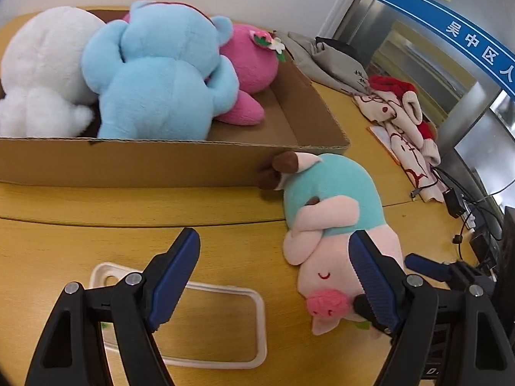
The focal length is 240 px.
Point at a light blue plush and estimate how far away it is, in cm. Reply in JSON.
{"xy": [337, 176], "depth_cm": 20.7}
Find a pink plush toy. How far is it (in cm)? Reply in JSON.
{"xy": [252, 49], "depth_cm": 30.3}
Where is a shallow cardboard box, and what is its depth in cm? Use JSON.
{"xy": [298, 122], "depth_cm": 35.9}
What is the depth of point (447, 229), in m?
0.390
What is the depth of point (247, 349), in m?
0.149
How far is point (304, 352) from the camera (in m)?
0.162
